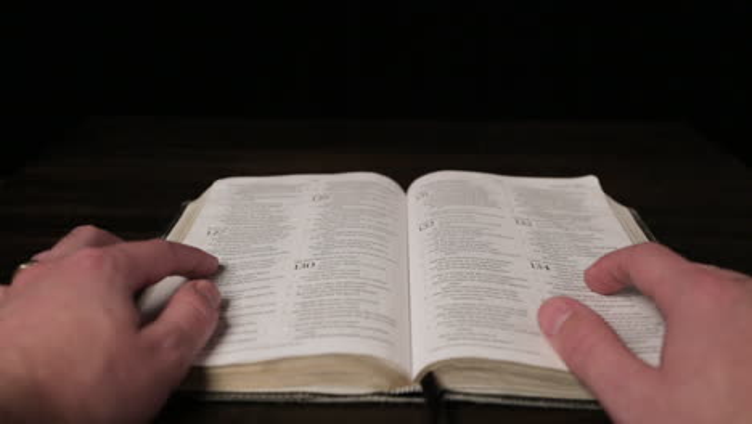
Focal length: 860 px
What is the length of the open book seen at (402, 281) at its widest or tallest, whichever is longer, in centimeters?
End to end, the open book seen at (402, 281) spans about 28.0 centimeters.
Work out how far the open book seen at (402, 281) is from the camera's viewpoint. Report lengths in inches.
The camera sees the open book seen at (402, 281) at a depth of 18.9 inches.
